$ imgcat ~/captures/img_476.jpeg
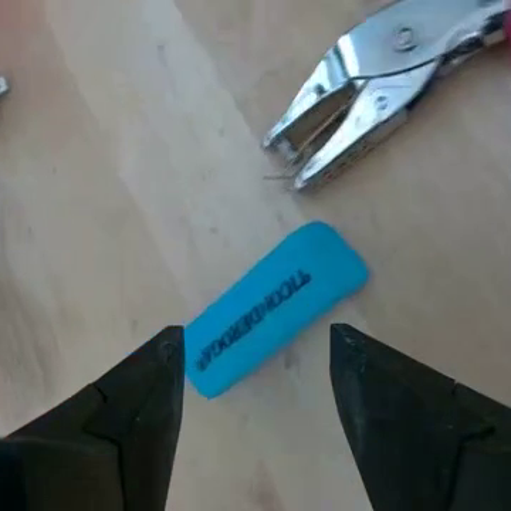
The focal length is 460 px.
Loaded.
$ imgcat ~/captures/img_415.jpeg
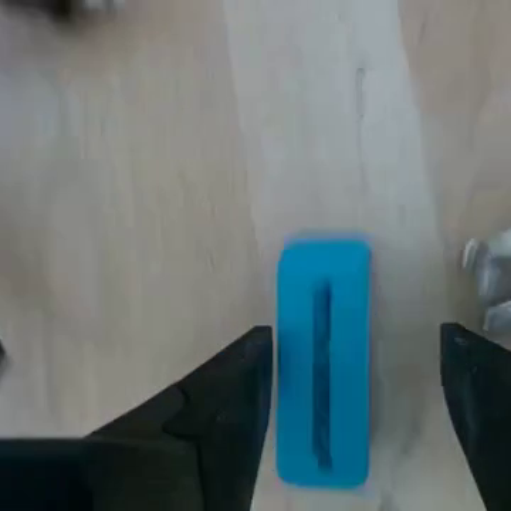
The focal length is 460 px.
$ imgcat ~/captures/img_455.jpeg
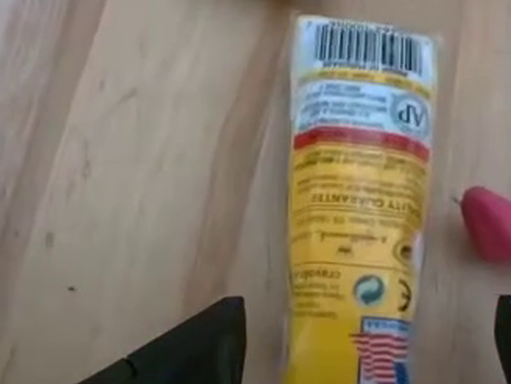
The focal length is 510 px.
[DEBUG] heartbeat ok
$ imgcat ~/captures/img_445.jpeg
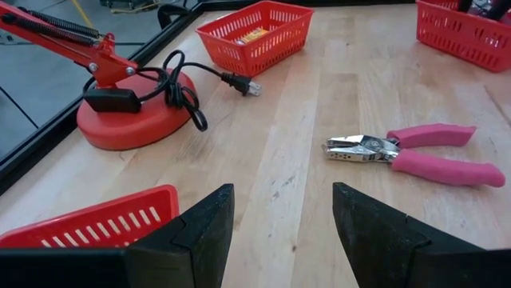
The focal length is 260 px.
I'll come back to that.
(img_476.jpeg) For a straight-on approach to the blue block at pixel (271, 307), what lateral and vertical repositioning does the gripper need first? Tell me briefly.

0.6 cm right and 0.0 cm up to line up with the blue block at pixel (271, 307).

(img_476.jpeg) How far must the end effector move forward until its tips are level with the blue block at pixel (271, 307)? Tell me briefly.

1.8 cm forward.

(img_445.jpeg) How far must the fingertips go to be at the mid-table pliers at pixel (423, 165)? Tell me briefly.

It measures 16.8 cm.

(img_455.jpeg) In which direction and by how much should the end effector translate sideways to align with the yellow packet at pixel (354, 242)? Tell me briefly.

0.5 cm left, approximately.

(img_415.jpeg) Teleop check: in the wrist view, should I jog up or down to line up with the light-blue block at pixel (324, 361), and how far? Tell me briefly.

About 0.6 cm down.

